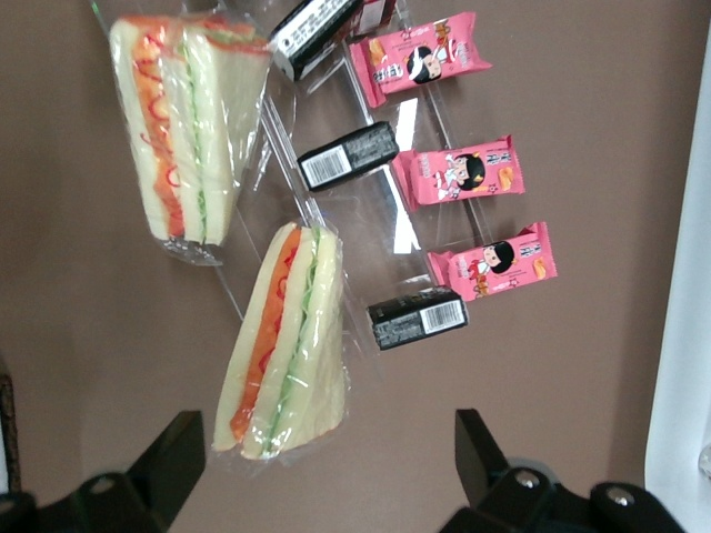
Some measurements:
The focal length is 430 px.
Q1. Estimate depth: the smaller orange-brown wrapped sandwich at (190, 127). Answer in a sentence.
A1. The smaller orange-brown wrapped sandwich at (190, 127) has a depth from the camera of 216 mm.

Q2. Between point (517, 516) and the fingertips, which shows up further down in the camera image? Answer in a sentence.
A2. In the camera image, point (517, 516) appears further down.

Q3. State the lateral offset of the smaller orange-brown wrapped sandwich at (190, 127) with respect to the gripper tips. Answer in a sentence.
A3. The horizontal offset in the image from the tool tip to the smaller orange-brown wrapped sandwich at (190, 127) is 77 mm to the left.

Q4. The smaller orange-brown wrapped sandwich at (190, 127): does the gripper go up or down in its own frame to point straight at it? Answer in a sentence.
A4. In the gripper's own frame, pointing straight at the smaller orange-brown wrapped sandwich at (190, 127) requires the gripper to move up.

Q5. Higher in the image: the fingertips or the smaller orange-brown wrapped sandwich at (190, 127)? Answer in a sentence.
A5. In the image, the smaller orange-brown wrapped sandwich at (190, 127) appears higher than the fingertips.

